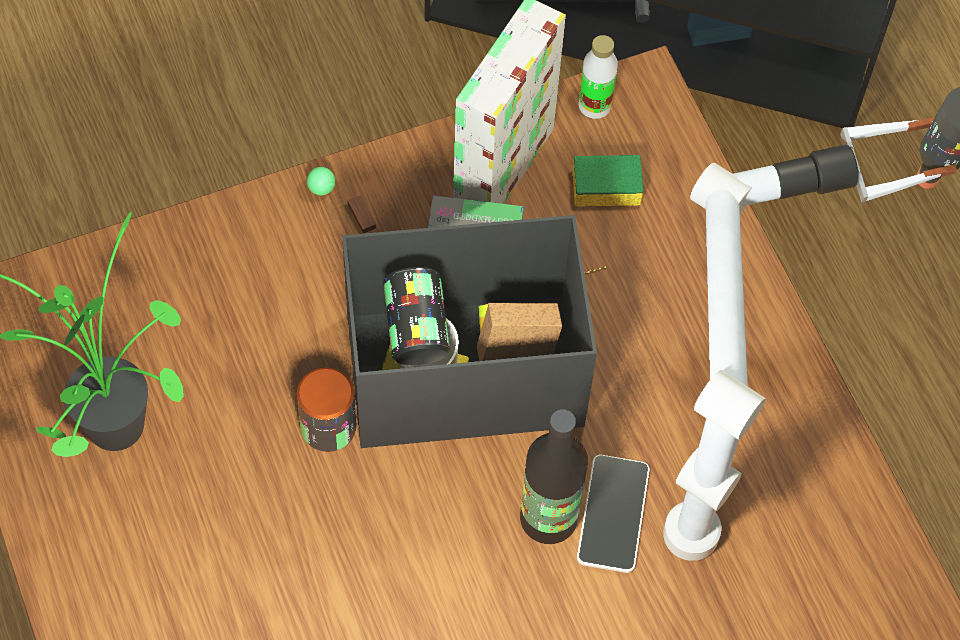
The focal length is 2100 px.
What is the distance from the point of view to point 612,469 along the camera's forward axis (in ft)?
9.075

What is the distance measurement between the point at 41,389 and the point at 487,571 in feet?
2.124

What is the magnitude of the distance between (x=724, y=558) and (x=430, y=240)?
1.841 feet

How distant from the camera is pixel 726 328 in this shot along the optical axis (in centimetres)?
242.7

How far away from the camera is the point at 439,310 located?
2.667m

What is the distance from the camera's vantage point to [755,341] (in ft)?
9.409

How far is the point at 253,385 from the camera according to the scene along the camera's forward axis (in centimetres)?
281.8

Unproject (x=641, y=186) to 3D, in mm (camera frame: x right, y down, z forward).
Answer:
(226, -186, 2931)

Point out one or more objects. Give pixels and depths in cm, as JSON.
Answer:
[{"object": "sponge", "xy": [607, 180], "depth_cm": 293.5}, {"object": "can", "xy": [326, 409], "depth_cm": 268.3}]

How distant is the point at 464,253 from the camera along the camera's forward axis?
2.745m

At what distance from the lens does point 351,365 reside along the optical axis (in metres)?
2.835

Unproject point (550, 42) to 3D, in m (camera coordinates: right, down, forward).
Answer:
(0.093, -0.365, 2.764)

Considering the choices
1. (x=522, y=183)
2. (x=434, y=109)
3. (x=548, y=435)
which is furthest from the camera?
(x=434, y=109)

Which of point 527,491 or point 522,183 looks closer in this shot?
point 527,491

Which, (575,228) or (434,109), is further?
(434,109)

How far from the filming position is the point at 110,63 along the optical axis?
404.3 cm

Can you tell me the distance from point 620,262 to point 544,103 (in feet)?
0.802

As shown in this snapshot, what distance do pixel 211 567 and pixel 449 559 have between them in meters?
0.306
